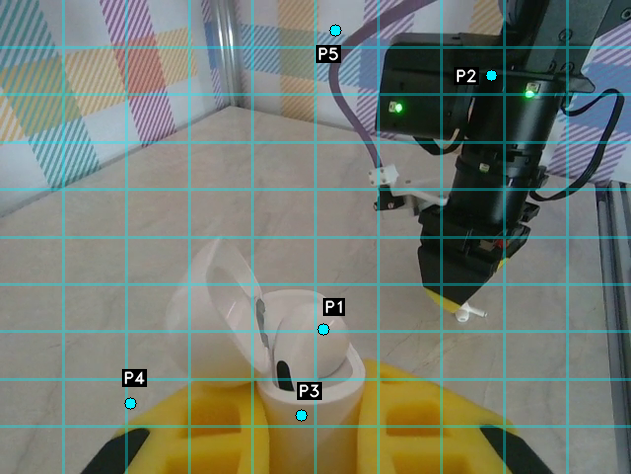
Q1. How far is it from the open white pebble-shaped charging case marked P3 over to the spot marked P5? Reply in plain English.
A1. roughly 29.6 inches

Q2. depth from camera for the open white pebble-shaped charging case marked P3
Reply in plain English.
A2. Around 2.6 inches.

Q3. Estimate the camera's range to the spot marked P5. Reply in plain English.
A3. Approximately 27.4 inches.

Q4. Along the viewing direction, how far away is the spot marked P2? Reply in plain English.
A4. I'd say 9.9 inches.

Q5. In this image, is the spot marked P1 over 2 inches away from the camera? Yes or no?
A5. yes

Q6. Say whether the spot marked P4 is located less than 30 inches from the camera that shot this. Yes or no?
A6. yes

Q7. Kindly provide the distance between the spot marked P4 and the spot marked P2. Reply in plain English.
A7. They're about 14.2 inches apart.

